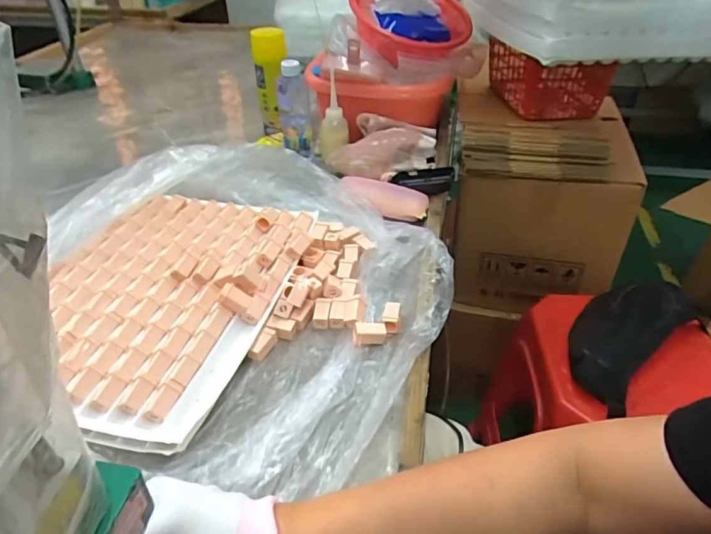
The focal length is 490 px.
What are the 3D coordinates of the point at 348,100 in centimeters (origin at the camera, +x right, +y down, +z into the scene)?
(-1.1, -30.2, 89.2)

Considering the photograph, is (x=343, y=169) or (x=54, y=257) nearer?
(x=54, y=257)

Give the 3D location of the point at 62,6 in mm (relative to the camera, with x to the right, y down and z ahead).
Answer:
(-704, -626, 1215)

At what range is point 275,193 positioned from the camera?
30.68 inches

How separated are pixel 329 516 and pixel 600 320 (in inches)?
22.61

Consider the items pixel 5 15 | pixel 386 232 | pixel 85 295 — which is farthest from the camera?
pixel 5 15

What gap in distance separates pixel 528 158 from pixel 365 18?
37.7cm

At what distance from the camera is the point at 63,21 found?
3.983 feet

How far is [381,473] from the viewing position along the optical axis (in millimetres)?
454

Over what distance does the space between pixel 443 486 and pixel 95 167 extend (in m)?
0.948

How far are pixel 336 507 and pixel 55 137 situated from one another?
96.7cm

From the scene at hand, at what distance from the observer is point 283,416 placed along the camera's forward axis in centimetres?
49.1

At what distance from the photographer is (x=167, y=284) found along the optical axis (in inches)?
24.04

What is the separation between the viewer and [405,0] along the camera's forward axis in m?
0.899

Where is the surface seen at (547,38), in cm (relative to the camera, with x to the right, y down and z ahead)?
(26.7, -31.7, 67.1)

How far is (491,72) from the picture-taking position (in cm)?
102.5

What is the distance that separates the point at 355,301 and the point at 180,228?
291 millimetres

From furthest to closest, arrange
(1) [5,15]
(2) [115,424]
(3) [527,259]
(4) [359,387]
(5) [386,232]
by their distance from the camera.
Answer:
(1) [5,15] → (3) [527,259] → (5) [386,232] → (4) [359,387] → (2) [115,424]

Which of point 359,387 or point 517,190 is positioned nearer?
point 359,387

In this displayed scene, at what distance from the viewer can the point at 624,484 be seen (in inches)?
12.09

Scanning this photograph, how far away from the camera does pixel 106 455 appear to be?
460 millimetres

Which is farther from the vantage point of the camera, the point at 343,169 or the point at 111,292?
the point at 343,169

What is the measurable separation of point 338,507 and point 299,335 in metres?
0.275
